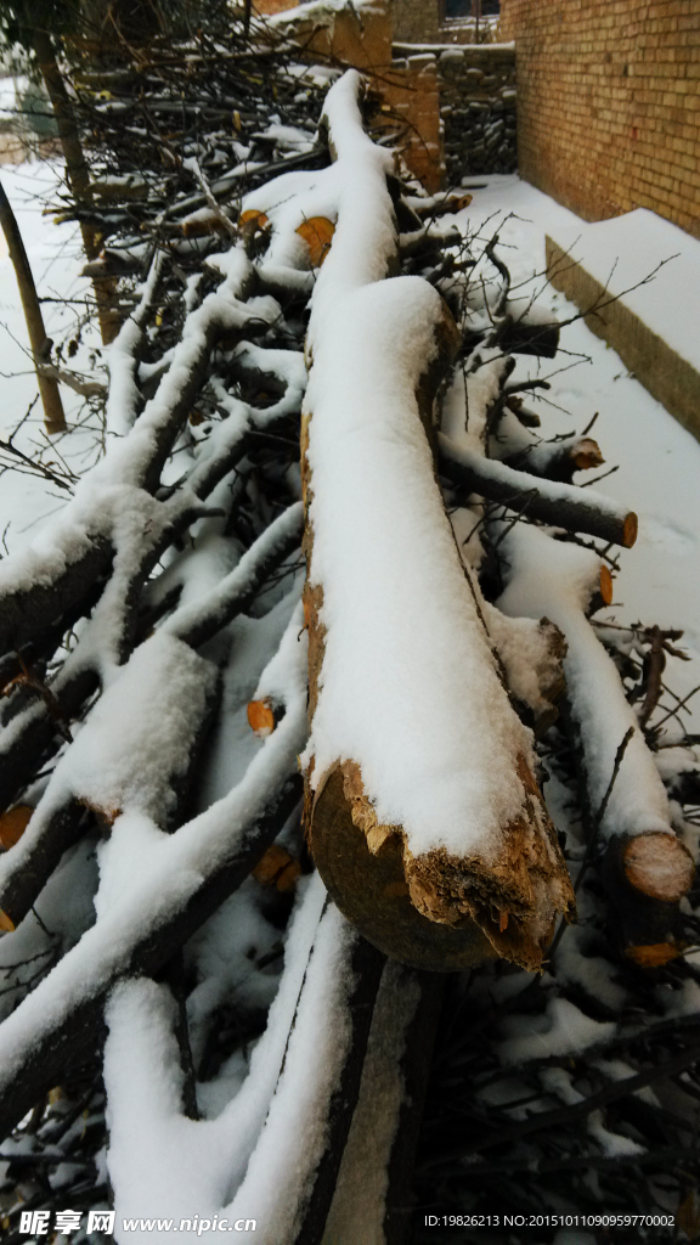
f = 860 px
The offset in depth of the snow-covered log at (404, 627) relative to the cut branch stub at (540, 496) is -59 centimetres.
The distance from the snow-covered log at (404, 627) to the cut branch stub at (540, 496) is 68 centimetres.
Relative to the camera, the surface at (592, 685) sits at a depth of 126 centimetres.
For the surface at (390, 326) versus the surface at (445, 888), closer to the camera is the surface at (445, 888).
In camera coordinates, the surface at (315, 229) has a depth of 207 centimetres.
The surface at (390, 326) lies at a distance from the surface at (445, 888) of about 85 centimetres.
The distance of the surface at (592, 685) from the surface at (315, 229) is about 138 centimetres.
